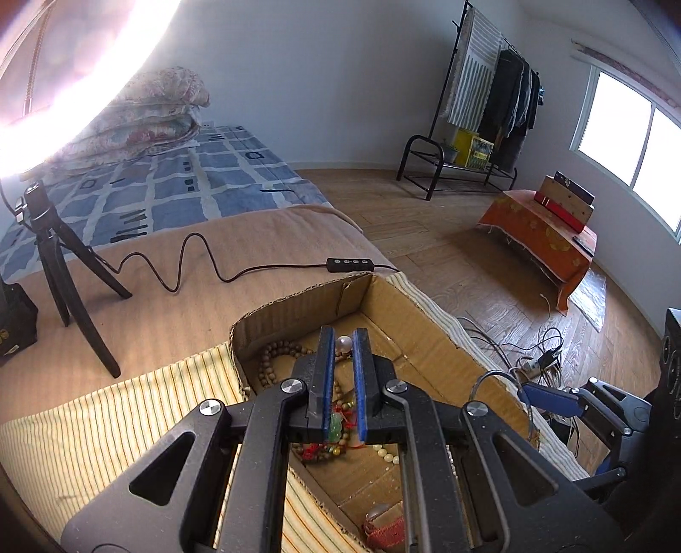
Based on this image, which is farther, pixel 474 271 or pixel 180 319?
pixel 474 271

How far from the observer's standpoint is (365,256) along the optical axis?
42.9cm

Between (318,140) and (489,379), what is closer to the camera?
(489,379)

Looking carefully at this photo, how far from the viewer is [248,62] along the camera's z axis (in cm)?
100.9

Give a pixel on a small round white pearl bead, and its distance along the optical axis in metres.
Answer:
(344, 343), 0.260 metres

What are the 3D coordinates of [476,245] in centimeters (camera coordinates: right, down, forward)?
(72.5, -12.3, 127.7)

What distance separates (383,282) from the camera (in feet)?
0.904

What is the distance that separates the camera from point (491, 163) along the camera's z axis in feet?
6.387

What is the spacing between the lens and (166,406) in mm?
177

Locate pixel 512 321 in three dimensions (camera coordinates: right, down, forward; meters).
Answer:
(0.677, 0.209, 0.864)

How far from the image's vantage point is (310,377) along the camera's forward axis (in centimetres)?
8.6

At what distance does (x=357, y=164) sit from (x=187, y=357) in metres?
1.854

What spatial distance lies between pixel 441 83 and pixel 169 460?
2388mm

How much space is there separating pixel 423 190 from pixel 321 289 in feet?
5.698

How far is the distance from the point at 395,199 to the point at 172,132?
48.95 inches

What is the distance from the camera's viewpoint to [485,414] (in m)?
0.061

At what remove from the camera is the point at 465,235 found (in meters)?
1.344

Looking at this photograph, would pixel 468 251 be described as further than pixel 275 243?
Yes
